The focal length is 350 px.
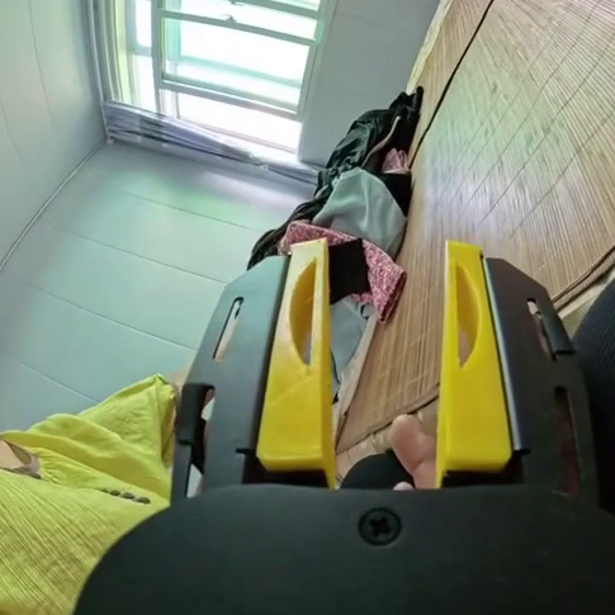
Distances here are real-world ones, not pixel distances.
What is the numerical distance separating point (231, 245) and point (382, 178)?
215.4cm

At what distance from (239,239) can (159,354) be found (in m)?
1.13

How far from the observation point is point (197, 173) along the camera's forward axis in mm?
3182

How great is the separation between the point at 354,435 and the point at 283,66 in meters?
2.75

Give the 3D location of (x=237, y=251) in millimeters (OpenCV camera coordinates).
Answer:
(-584, -447, 2908)

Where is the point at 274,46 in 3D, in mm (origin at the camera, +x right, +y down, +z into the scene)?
(-355, -1975, 2285)

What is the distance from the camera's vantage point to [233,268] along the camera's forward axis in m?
2.83

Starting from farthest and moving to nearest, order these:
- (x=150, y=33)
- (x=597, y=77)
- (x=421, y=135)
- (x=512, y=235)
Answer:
(x=150, y=33) > (x=421, y=135) > (x=512, y=235) > (x=597, y=77)

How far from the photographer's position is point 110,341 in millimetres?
2445

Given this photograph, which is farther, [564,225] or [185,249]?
[185,249]

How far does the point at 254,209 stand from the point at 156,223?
86.7 cm

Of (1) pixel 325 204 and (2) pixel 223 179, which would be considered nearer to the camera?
(1) pixel 325 204

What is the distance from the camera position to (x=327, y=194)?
1.18 metres

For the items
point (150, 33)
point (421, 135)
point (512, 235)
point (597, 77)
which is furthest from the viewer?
point (150, 33)

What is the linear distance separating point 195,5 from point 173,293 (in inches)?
88.57

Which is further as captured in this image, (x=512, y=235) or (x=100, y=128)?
(x=100, y=128)

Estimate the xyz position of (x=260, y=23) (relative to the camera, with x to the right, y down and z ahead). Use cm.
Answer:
(-46.9, -207.5, 213.2)

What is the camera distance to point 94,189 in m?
2.96

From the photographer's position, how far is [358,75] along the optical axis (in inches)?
86.35

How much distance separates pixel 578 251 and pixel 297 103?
2991 mm

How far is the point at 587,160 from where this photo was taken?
20.4cm

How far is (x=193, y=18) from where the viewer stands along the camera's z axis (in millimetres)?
2186

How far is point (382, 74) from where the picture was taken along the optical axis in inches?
83.70
